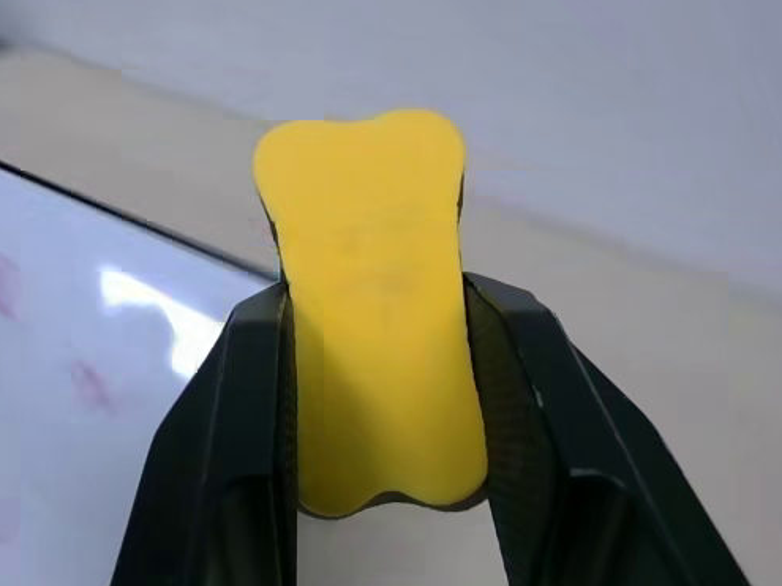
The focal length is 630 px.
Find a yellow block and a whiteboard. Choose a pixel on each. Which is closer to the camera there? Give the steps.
Yellow block: pixel (360, 195), depth ≈ 10.1 cm
Whiteboard: pixel (13, 353), depth ≈ 29.7 cm
Comparison: 10.1 < 29.7
Answer: yellow block
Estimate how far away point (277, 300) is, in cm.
9.2
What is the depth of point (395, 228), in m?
0.098
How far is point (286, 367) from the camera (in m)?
0.077
